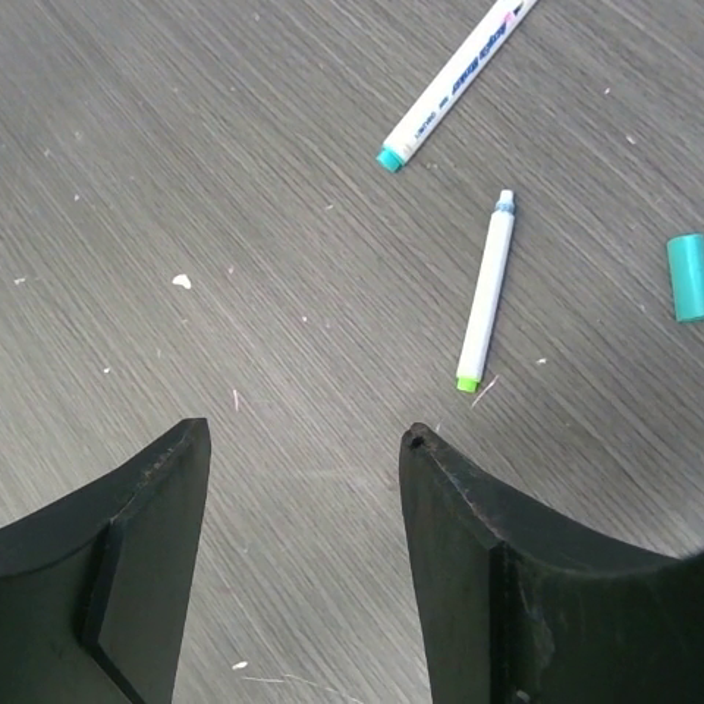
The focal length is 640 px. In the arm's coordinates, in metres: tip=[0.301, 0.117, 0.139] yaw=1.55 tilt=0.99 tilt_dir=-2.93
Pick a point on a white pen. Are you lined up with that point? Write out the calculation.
White pen: at (473, 358)
Going straight down, the gripper lands at: (404, 425)
Gap right in the picture ≈ 0.030 m
Gap up in the picture ≈ 0.027 m
Picture right, in the arm's axes = (cos(yaw), sin(yaw)) = (cos(1.55), sin(1.55)) = (0.021, 1.000)
Picture up, in the arm's axes = (-sin(yaw), cos(yaw)) = (-1.000, 0.021)
Move = gap right × picture right + gap up × picture up = 0.030 × (0.021, 1.000) + 0.027 × (-1.000, 0.021) = (-0.026, 0.031) m
Goal = tip + move = (0.301, 0.117) + (-0.026, 0.031) = (0.275, 0.148) m
Distance to move = √((-0.026)² + 0.031²) = 0.040 m
Lined up (within 0.02 m)? 0.040 ≥ 0.02, so no
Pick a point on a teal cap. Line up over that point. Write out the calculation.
Teal cap: at (688, 250)
Going straight down, the gripper lands at: (404, 425)
Gap right in the picture ≈ 0.107 m
Gap up in the picture ≈ 0.063 m
Picture right, in the arm's axes = (cos(yaw), sin(yaw)) = (cos(1.55), sin(1.55)) = (0.021, 1.000)
Picture up, in the arm's axes = (-sin(yaw), cos(yaw)) = (-1.000, 0.021)
Move = gap right × picture right + gap up × picture up = 0.107 × (0.021, 1.000) + 0.063 × (-1.000, 0.021) = (-0.061, 0.108) m
Goal = tip + move = (0.301, 0.117) + (-0.061, 0.108) = (0.240, 0.225) m
Distance to move = √((-0.061)² + 0.108²) = 0.124 m
Lined up to begin with (within 0.02 m)? 0.124 ≥ 0.02, so no
